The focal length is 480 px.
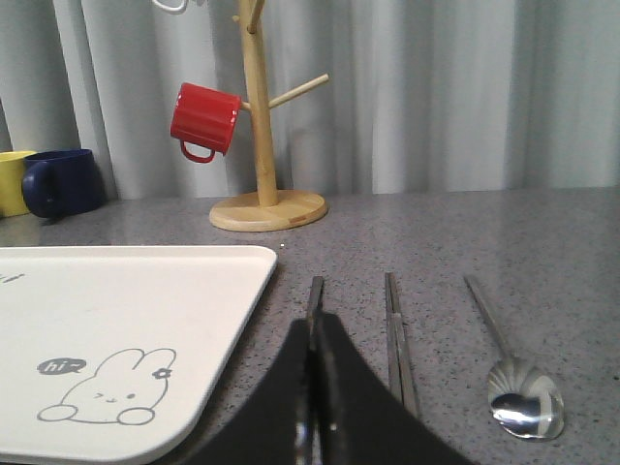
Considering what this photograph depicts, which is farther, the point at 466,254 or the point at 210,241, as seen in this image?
the point at 210,241

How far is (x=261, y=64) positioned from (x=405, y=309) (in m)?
0.33

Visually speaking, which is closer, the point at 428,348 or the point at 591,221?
the point at 428,348

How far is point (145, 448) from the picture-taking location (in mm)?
221

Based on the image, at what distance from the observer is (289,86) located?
2.120 ft

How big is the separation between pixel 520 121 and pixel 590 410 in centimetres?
46.3

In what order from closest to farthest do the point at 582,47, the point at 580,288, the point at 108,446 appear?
the point at 108,446
the point at 580,288
the point at 582,47

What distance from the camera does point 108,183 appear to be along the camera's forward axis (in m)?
0.73

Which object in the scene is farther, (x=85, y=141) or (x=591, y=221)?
(x=85, y=141)

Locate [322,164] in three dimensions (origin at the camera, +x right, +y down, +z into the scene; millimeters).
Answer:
(21, -81, 672)

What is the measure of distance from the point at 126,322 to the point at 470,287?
0.885ft

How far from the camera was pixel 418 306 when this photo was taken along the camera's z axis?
362mm

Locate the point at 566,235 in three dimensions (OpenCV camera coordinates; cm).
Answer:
(25.7, 1.4, 47.8)

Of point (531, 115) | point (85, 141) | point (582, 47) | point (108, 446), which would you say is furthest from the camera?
point (85, 141)

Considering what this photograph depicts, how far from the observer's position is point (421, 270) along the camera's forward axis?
42.1 centimetres

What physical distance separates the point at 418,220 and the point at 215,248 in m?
0.23

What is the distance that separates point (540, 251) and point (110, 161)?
59.0 cm

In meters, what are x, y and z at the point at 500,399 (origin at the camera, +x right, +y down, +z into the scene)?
(0.102, 0.094, 0.254)

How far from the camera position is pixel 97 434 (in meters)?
0.25

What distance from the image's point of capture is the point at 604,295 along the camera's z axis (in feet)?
1.19

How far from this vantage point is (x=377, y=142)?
0.65m

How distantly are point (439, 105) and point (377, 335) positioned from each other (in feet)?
1.34

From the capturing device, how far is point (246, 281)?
417 mm
